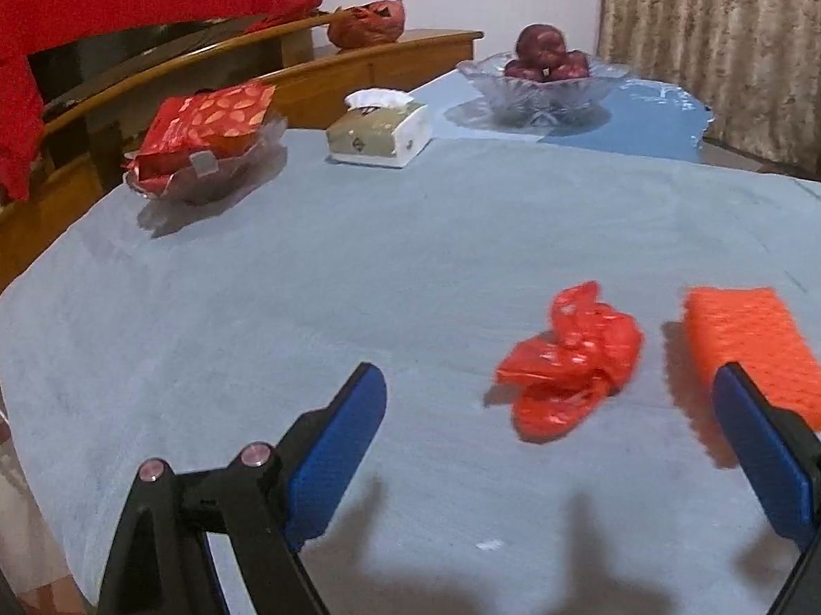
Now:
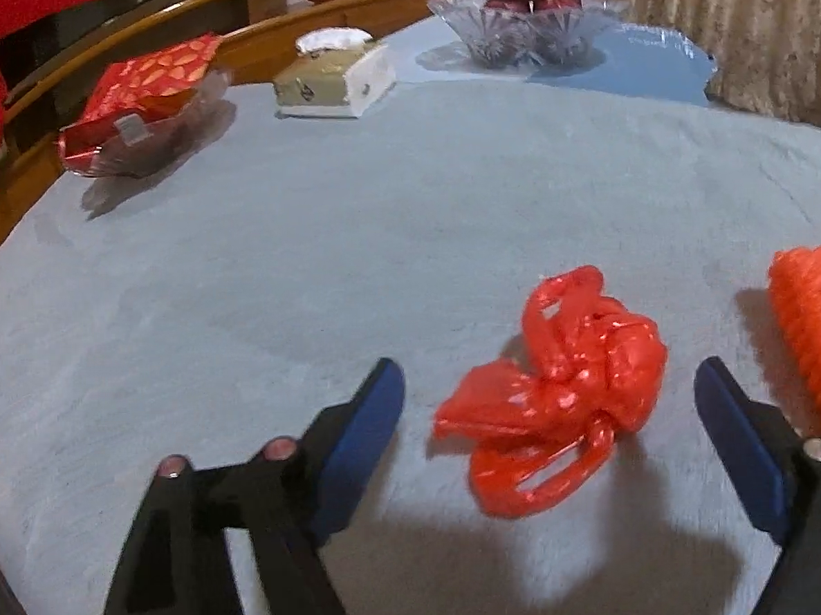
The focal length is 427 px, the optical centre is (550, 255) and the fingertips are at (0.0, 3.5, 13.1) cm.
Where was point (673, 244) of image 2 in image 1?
[654, 271]
